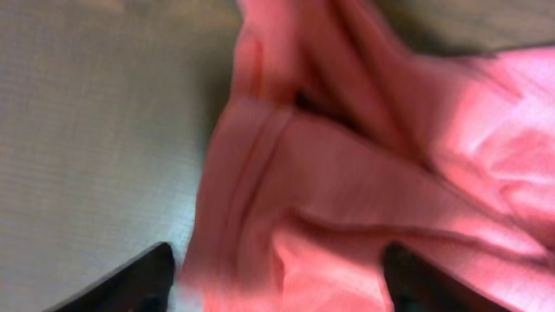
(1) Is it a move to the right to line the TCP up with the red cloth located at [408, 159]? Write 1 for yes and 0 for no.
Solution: 1
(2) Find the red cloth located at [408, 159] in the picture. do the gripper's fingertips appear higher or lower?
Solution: lower
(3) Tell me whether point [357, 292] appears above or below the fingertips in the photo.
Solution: below
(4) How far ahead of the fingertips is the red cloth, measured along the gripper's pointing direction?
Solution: 4.7 centimeters
